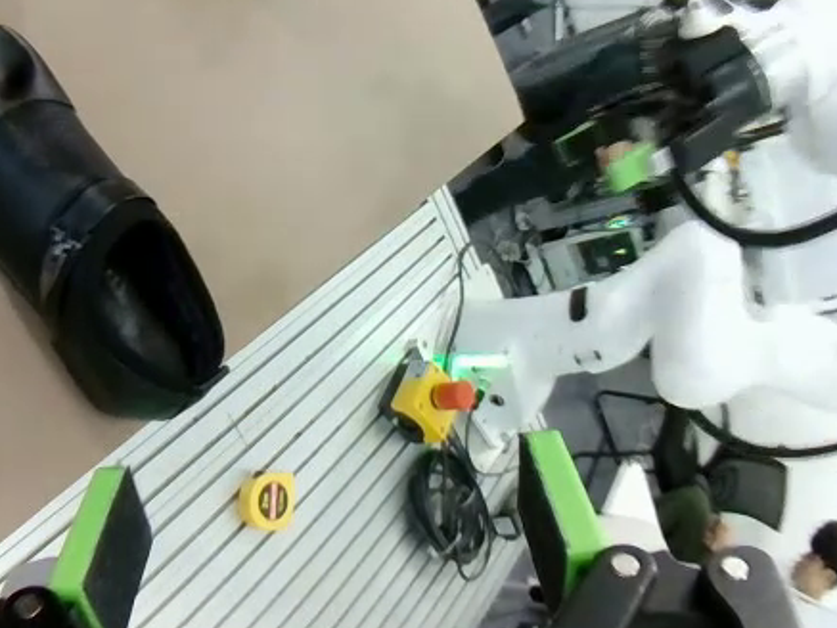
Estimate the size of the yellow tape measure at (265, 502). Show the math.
Physical span ~ 6.1 cm
Edges: (265, 471), (265, 531)
Span in the image = 531 - 471 = 60 px
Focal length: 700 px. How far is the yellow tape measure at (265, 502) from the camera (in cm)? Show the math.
Distance from the camera = focal length * physical span / span in the image = 700 * 6.1 / 60 = 71.2 cm
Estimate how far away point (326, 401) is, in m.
0.786
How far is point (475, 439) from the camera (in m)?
0.956
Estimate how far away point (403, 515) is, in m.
0.844
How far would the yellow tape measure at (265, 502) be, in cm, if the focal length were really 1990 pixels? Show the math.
Distance from the camera = focal length * physical span / span in the image = 1990 * 6.1 / 60 = 202.3 cm
